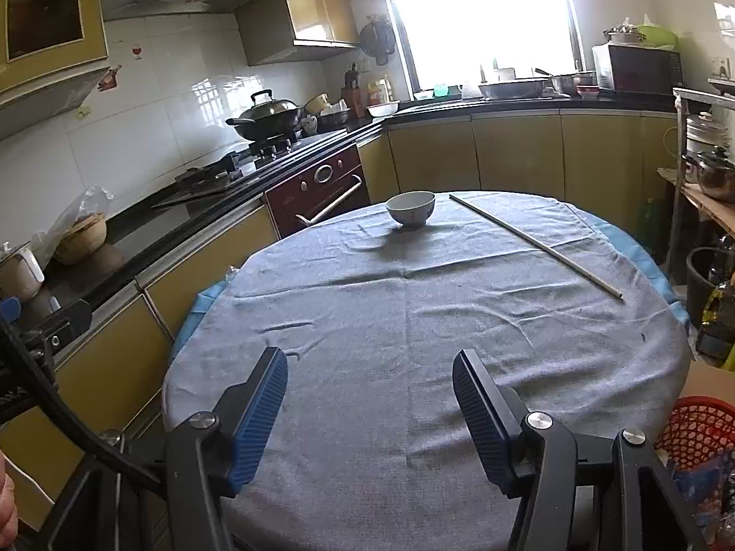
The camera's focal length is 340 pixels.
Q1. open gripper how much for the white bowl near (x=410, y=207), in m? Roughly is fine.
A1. About 0.10 m across.

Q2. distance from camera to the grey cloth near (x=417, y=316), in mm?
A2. Its depth is about 487 mm.

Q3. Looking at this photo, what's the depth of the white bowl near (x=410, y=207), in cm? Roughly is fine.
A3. I'd say 78 cm.

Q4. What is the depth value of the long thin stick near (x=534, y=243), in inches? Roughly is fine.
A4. 23 in from the camera.

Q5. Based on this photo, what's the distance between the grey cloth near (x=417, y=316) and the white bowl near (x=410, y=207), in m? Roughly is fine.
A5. The distance is about 0.36 m.

